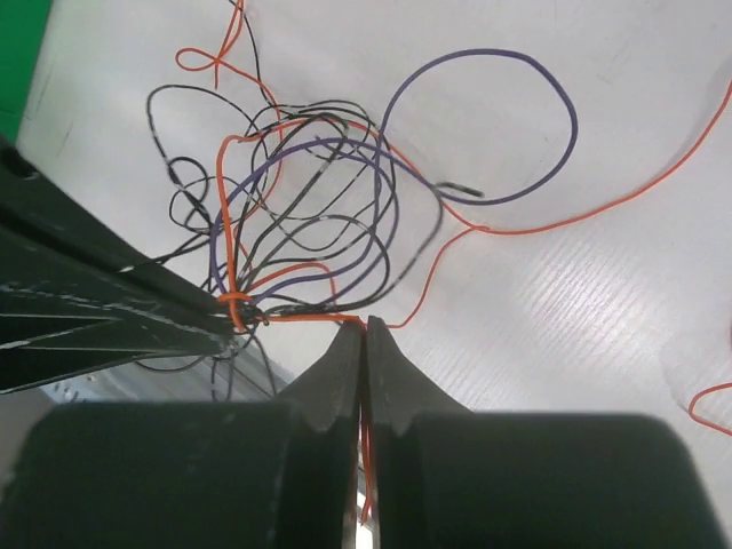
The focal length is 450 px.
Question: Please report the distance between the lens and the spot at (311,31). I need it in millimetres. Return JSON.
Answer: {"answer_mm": 303}

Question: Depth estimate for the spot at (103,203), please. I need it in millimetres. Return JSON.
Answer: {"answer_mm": 369}

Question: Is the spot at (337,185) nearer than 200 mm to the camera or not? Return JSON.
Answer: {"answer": false}

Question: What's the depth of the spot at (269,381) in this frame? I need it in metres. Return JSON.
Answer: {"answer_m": 0.336}

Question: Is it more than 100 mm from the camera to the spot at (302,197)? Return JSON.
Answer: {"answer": true}

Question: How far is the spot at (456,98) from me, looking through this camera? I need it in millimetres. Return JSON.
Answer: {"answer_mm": 279}

